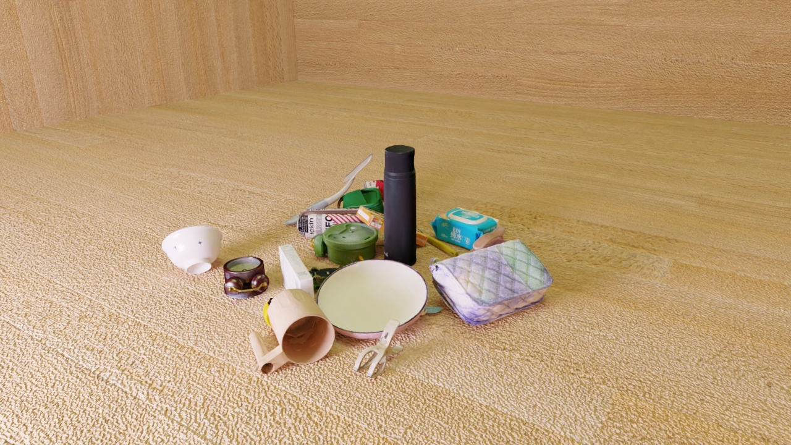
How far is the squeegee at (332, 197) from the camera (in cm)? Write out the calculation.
Edge pixels: (285, 225), (372, 155)
Physical size: about 27.7 cm
Size in the image = sqrt((372 - 285)^2 + (225 - 155)^2) = 112 px
Focal length: about 570 px
Depth = focal length * physical size / size in the image = 570 * 27.7 / 112 = 141.0 cm
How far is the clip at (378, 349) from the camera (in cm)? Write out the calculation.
Edge pixels: (398, 322), (354, 371)
Physical size: about 9.9 cm
Size in the image = sqrt((398 - 354)^2 + (371 - 322)^2) = 66 px
Depth = focal length * physical size / size in the image = 570 * 9.9 / 66 = 85.5 cm
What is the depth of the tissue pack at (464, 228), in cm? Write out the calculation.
Edge pixels: (430, 223), (497, 225)
Physical size: about 15.1 cm
Size in the image = sqrt((497 - 430)^2 + (225 - 223)^2) = 67 px
Depth = focal length * physical size / size in the image = 570 * 15.1 / 67 = 128.5 cm
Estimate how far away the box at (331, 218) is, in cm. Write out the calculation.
Edge pixels: (297, 228), (357, 209)
Physical size: about 14.7 cm
Size in the image = sqrt((357 - 297)^2 + (228 - 209)^2) = 63 px
Depth = focal length * physical size / size in the image = 570 * 14.7 / 63 = 133.0 cm
